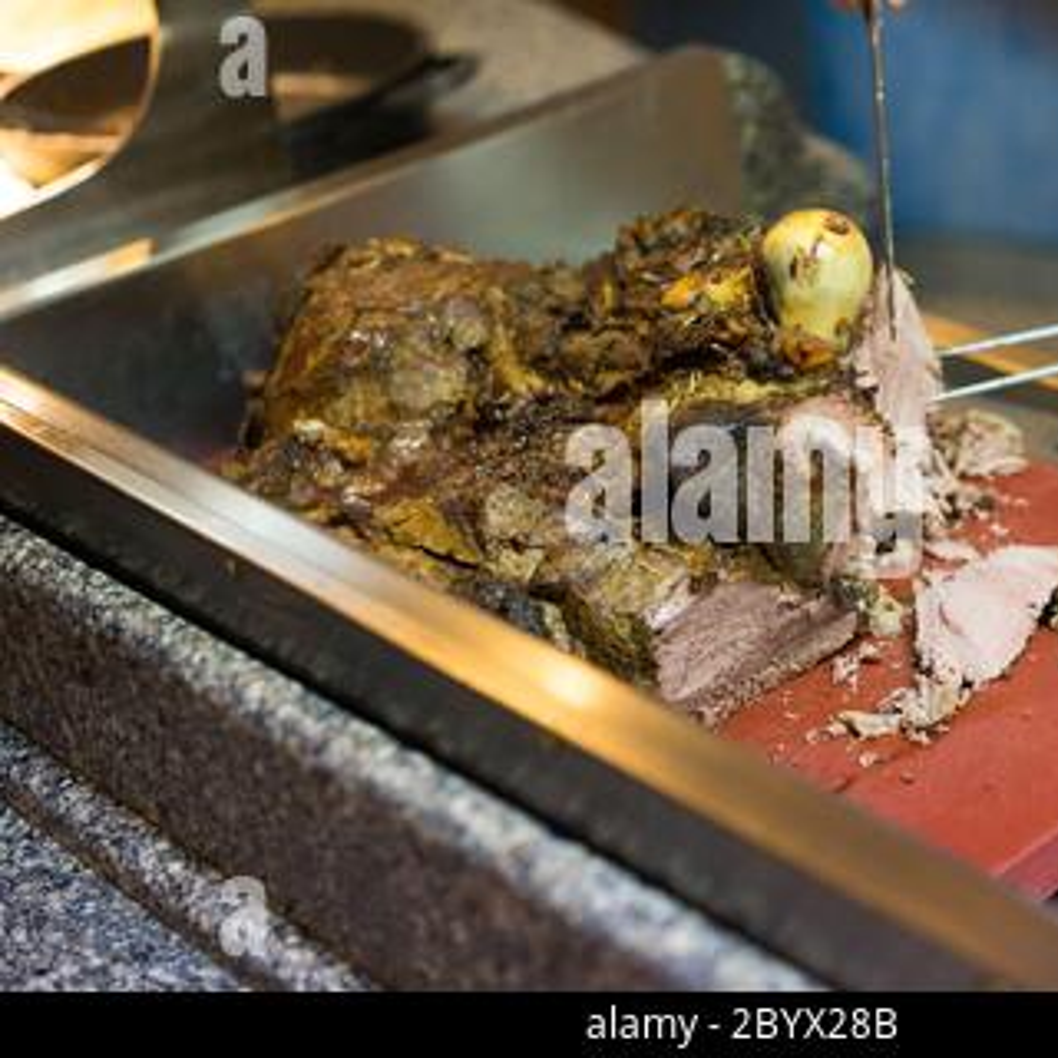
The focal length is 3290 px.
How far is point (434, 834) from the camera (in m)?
1.342
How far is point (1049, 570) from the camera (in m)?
1.595
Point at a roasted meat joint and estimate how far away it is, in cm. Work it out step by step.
Location: (629, 441)
Endpoints: (259, 395), (1006, 467)
Size in the image = √((1006 - 259)² + (467 - 395)²) = 750 px
True size ≈ 36.2 cm
Depth = focal length · true size / size in the image = 3290 · 36.2 / 750 = 158.8 cm
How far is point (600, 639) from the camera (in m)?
1.527
